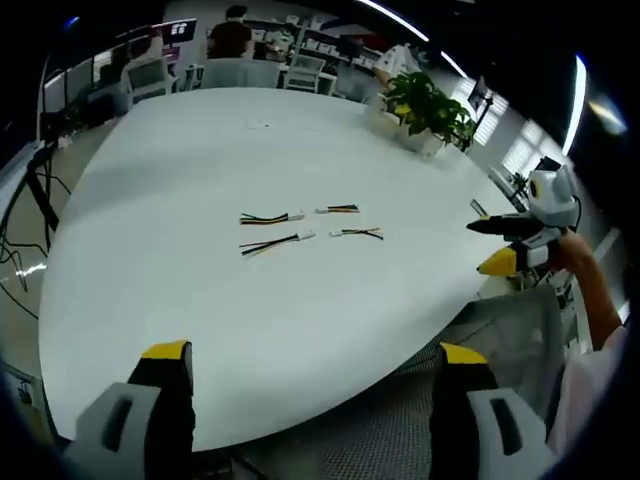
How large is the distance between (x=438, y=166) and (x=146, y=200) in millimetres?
931

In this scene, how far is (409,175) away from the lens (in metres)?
0.532

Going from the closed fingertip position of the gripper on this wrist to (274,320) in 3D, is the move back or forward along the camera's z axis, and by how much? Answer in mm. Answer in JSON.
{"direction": "forward", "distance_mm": 83}

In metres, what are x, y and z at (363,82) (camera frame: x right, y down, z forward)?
(0.568, -2.075, 2.007)

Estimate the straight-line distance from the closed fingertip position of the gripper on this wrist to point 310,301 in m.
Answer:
0.108

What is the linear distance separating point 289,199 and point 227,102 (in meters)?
0.584

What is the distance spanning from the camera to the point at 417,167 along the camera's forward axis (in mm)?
603

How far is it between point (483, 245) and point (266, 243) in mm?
547

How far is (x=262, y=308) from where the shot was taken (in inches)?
8.30

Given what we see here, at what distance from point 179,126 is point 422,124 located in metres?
0.782

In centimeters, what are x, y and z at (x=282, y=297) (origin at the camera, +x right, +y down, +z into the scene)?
(-4.0, 5.5, 22.5)

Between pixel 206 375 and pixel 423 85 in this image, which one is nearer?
pixel 206 375

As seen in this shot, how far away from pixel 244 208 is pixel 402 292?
0.837 feet

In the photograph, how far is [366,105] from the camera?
109.0 cm

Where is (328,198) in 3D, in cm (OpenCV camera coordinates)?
(1.7, -8.4, 35.4)

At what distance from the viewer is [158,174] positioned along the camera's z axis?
0.932ft

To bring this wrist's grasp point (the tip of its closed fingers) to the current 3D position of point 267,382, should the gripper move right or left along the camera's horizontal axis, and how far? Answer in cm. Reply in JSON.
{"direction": "left", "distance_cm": 4.6}

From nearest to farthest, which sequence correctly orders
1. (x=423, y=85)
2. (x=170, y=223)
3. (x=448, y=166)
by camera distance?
(x=170, y=223), (x=423, y=85), (x=448, y=166)

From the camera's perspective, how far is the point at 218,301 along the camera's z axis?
200 mm

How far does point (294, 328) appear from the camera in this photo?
208 millimetres

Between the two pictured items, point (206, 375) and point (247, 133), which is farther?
point (247, 133)

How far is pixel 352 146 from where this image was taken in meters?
0.538

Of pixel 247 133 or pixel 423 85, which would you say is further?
pixel 423 85

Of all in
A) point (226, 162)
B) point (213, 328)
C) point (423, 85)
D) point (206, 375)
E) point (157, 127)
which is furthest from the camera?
point (423, 85)

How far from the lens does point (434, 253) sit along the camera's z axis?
1.151 feet

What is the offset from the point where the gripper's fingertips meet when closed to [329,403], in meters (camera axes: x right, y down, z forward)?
(0.013, 0.103, 0.041)

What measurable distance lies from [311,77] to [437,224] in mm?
3178
